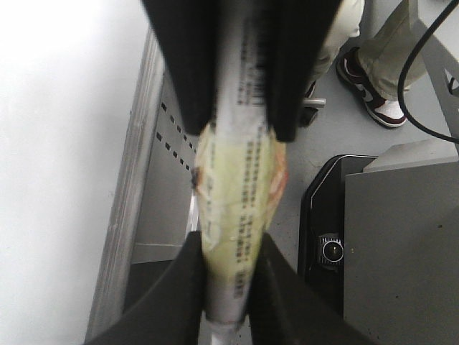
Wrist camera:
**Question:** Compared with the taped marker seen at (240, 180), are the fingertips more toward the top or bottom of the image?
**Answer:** The fingertips are closer to the bottom edge than the taped marker seen at (240, 180).

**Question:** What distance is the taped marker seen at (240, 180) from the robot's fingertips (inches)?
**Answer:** It's 1.7 in.

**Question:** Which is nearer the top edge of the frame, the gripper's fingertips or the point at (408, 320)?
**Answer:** The gripper's fingertips are closer to the top edge than the point at (408, 320).

